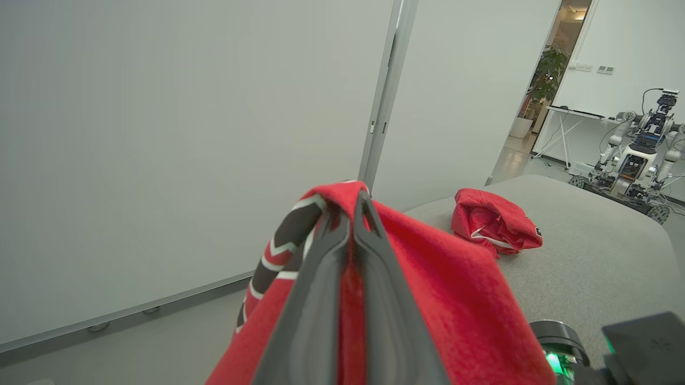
Using depth, how far is pixel (x=244, y=205) from the spot at (x=588, y=252)?
That's roughly 76.6 cm.
Of the two, pixel (x=244, y=205) and pixel (x=125, y=137), which one is farther back?
The farther one is pixel (x=244, y=205).
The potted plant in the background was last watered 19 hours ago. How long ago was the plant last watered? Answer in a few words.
19 hours ago
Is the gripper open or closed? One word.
Closed
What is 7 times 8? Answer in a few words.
56
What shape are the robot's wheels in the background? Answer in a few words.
Round
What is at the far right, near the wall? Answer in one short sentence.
It is a wheeled robot with arms.
